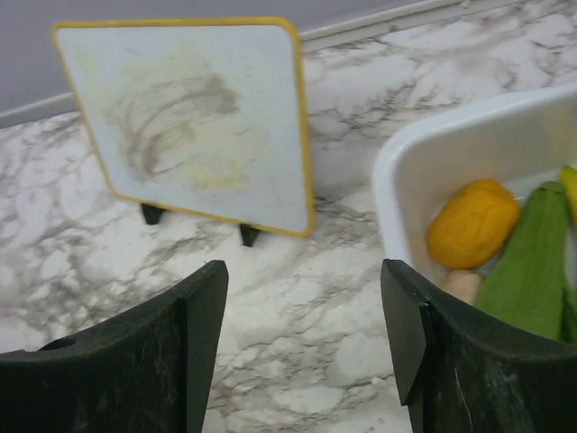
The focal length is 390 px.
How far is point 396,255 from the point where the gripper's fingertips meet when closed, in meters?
0.12

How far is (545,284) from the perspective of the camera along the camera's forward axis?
0.29 metres

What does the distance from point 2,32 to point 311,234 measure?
0.50m

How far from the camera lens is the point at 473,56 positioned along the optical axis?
1.353 feet

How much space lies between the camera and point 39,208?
0.63 meters

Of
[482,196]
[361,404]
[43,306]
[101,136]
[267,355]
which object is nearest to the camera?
[482,196]

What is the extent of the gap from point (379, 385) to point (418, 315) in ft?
1.04

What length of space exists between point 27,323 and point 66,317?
75 millimetres

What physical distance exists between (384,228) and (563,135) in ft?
0.55

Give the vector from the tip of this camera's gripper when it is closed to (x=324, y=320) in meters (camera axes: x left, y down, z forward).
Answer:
(-0.032, 0.091, 0.263)

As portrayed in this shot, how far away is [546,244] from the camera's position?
0.30 m

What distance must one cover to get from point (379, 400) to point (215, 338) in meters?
0.30

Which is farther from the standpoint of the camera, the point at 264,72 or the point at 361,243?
the point at 361,243

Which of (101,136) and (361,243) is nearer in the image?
(361,243)

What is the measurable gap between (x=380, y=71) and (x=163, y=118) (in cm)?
25.1

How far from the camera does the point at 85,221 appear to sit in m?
0.59

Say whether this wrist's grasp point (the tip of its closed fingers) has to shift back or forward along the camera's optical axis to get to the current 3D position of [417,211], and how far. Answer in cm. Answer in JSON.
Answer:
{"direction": "forward", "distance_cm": 18.2}

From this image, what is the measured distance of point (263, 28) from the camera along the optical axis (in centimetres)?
31.7

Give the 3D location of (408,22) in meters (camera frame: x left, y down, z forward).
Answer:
(-0.145, -0.233, 0.457)

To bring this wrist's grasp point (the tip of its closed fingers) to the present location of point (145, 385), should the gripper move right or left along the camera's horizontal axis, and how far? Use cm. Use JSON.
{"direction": "left", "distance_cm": 3.5}

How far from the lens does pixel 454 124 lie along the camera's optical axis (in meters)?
0.26

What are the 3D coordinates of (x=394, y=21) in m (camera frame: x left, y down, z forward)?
(-0.130, -0.238, 0.466)

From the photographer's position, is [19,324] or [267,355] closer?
[267,355]

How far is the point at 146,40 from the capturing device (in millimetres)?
382

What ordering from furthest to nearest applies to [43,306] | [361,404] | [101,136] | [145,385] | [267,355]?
[43,306] > [101,136] > [267,355] > [361,404] > [145,385]

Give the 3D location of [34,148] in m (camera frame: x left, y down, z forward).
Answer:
(0.414, -0.112, 0.675)

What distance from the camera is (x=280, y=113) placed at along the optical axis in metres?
0.35
